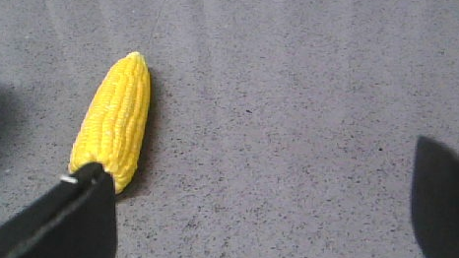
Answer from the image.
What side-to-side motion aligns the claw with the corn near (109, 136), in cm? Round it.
left by 12 cm
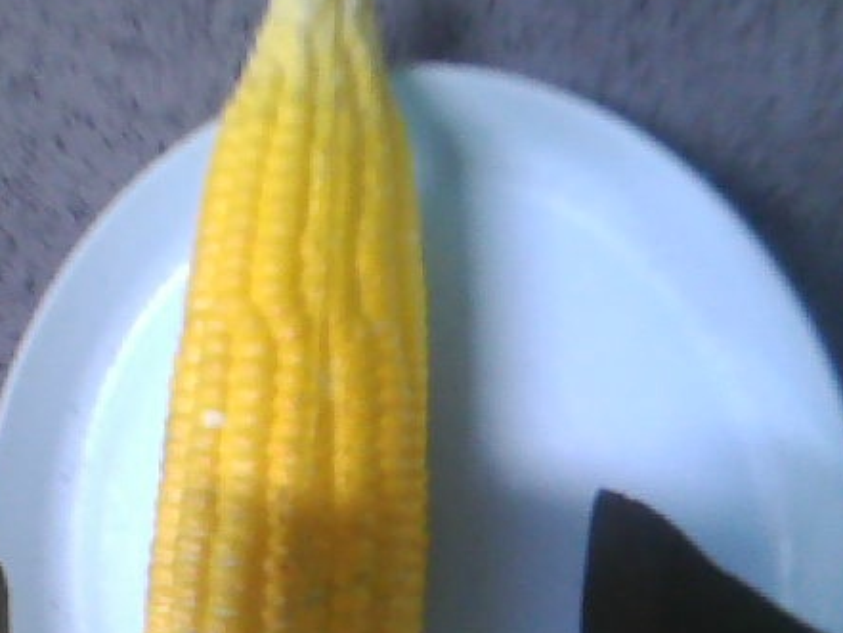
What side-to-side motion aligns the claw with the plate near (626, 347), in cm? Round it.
right by 6 cm
